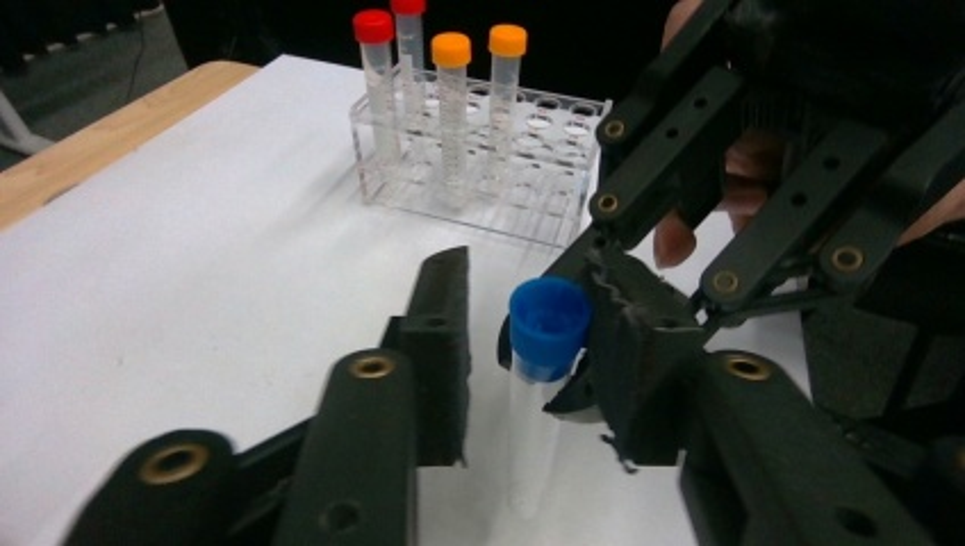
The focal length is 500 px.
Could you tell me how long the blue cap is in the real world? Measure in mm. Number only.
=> 21
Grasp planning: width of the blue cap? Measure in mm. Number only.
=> 15
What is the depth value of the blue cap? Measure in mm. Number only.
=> 102
